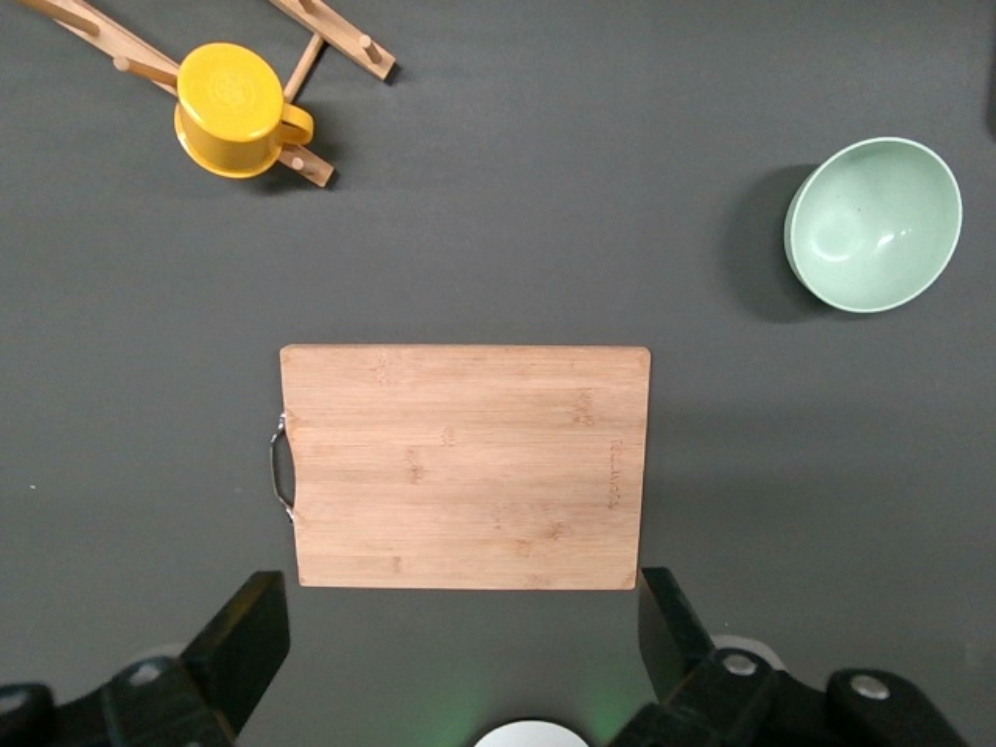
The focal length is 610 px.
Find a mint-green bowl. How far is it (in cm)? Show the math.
Location: (872, 223)
Opposite edges: (817, 167), (933, 282)
Size in the image = sqrt((933 - 817)^2 + (282 - 167)^2) = 163 px
Physical size ≈ 13.3 cm
Distance from the camera = focal length * physical size / size in the image = 610 * 13.3 / 163 = 49.8 cm
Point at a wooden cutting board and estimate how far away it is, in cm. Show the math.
Location: (467, 462)
Opposite edges: (293, 465), (645, 469)
Size in the image = sqrt((645 - 293)^2 + (469 - 465)^2) = 352 px
Physical size ≈ 33.0 cm
Distance from the camera = focal length * physical size / size in the image = 610 * 33.0 / 352 = 57.2 cm
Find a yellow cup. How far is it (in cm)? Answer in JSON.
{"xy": [229, 108], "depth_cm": 40.8}
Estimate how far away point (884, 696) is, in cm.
9.3
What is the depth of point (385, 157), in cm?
51.6
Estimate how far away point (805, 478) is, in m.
0.578
